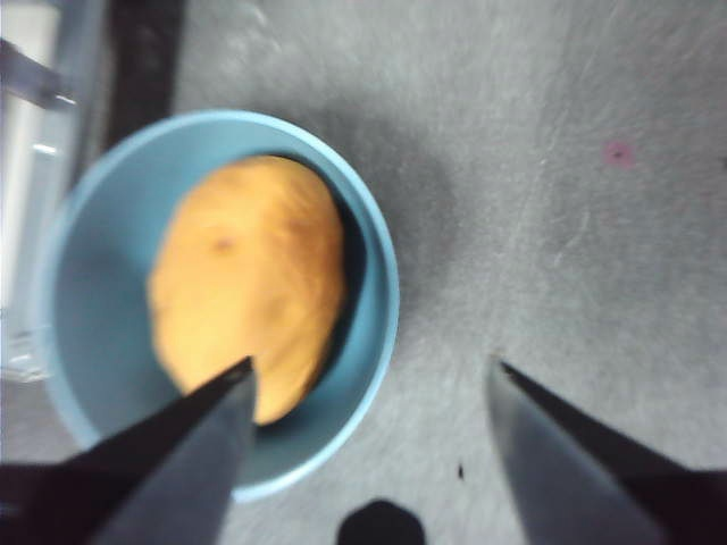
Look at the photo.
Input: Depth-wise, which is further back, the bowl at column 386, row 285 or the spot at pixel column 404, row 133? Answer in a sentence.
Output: Measured from the camera, the farther of the bowl at column 386, row 285 and the spot at pixel column 404, row 133 is the spot at pixel column 404, row 133.
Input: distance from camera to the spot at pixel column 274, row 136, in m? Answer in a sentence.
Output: The spot at pixel column 274, row 136 has a depth from the camera of 0.174 m.
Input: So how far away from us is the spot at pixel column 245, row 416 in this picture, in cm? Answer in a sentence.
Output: The distance between the lens and the spot at pixel column 245, row 416 is 11.9 cm.
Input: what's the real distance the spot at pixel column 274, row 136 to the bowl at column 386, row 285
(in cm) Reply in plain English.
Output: Straight-line distance, the spot at pixel column 274, row 136 to the bowl at column 386, row 285: 6.4 cm.
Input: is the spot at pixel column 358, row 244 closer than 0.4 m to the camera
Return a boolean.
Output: True
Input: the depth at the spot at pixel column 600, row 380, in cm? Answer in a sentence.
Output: From where the picture was taken, the spot at pixel column 600, row 380 is about 19.1 cm away.
